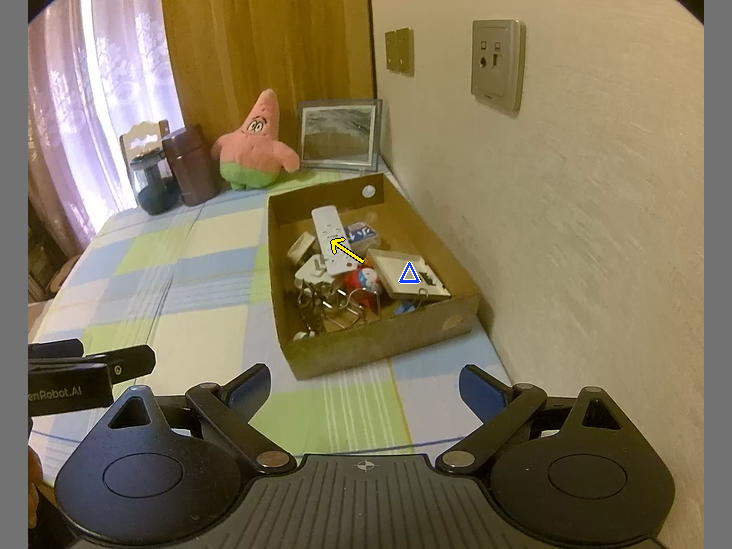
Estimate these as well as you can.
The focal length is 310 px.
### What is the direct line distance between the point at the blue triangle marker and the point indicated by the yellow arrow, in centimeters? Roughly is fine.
11

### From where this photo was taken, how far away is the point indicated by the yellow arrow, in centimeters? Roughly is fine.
44

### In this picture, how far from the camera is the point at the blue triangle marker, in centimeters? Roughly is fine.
41

